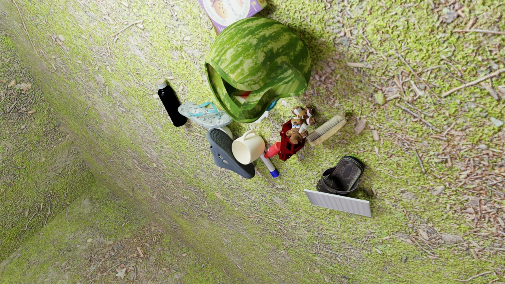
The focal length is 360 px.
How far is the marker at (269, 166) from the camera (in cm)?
139.4
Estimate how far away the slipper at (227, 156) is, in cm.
137.1
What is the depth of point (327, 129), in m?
1.027
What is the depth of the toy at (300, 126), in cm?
106.9
